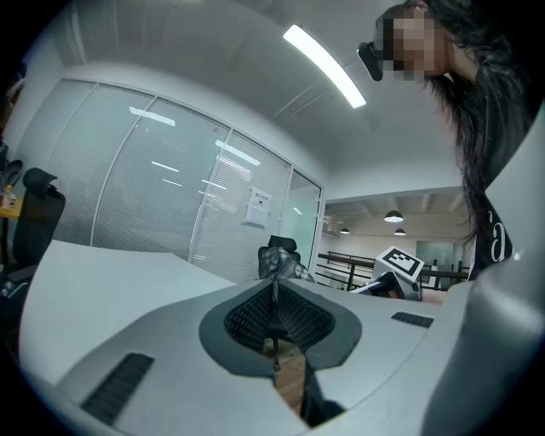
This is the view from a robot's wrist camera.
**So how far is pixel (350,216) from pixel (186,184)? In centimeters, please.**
523.7 cm.

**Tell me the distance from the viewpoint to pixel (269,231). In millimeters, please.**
1726 mm.

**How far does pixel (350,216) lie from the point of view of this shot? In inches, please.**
181.2 in.

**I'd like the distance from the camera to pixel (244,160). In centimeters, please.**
151.7 cm.

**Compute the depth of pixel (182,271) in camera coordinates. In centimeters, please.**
71.6 cm.

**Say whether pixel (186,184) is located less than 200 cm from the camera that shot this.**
Yes.

